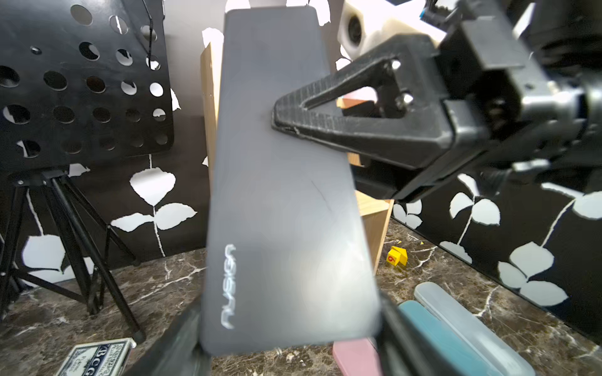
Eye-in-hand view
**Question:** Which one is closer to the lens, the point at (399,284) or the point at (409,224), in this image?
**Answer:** Closer: the point at (399,284)

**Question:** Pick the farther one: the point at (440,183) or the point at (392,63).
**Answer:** My answer is the point at (440,183).

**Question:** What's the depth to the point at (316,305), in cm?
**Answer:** I'd say 8.0cm.

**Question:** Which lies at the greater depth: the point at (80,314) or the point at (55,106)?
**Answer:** The point at (80,314) is deeper.

